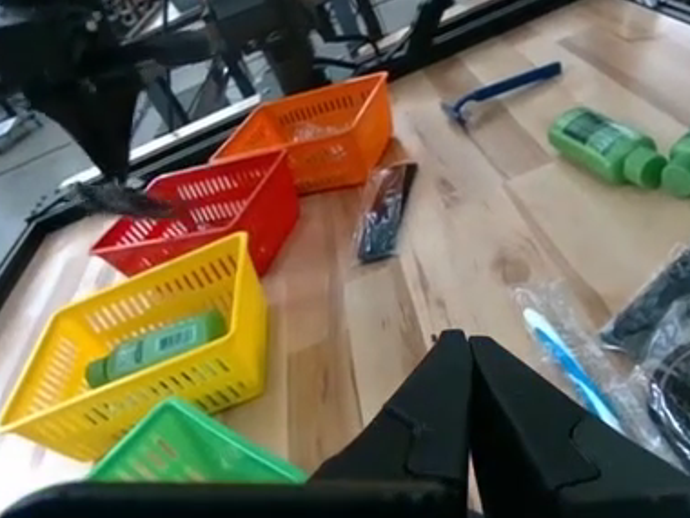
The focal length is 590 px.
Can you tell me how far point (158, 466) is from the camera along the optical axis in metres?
0.33

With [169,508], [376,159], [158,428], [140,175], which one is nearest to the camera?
[169,508]

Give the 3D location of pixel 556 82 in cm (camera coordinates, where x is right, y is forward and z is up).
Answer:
(21.7, 58.3, 18.0)

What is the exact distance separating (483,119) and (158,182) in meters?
0.34

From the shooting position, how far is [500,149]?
1.707 feet

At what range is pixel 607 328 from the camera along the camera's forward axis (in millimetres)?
304

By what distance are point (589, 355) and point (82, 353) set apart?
1.253 feet

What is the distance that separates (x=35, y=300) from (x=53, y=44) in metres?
0.40

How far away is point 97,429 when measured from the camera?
39.6cm

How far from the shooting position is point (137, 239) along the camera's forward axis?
1.996ft

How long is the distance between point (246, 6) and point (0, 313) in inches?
17.23

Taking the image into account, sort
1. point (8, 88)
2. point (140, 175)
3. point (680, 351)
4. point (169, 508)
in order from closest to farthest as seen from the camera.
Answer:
point (169, 508) < point (680, 351) < point (8, 88) < point (140, 175)

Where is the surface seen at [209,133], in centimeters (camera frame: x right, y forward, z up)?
(-19.0, 87.2, 17.9)

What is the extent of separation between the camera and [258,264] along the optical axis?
514 millimetres

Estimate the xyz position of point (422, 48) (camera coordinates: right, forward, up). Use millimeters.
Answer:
(102, 766, 275)

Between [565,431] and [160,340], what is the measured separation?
1.354ft

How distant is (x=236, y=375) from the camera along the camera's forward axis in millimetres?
381

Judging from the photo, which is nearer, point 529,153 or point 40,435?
point 40,435

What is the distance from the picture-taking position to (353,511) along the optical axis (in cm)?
3.4

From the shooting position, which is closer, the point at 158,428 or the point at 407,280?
the point at 158,428

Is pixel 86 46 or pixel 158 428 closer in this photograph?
pixel 158 428

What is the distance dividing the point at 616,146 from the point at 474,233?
11.8cm

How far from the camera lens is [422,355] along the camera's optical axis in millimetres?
354
